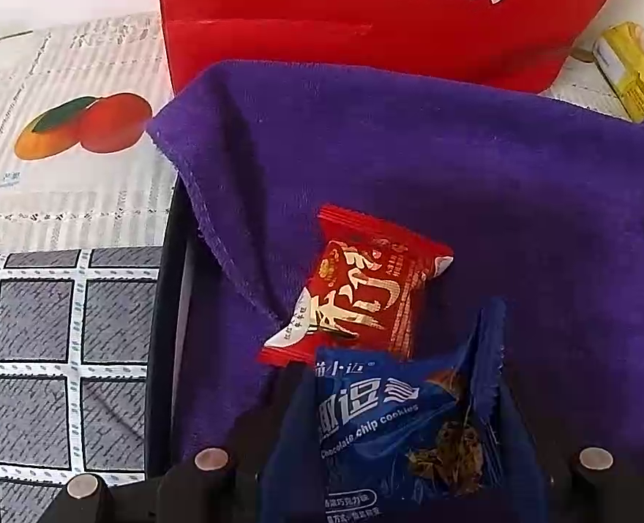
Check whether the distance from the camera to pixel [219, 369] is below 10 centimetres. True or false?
false

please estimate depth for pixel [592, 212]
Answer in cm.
It's about 20.5 centimetres away.

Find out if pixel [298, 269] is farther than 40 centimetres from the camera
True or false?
false

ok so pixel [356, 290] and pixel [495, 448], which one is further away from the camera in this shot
Pixel [356, 290], by depth.

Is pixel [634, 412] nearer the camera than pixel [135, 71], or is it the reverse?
Pretty sure it's pixel [634, 412].

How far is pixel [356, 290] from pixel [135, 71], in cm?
approx 19.6 centimetres

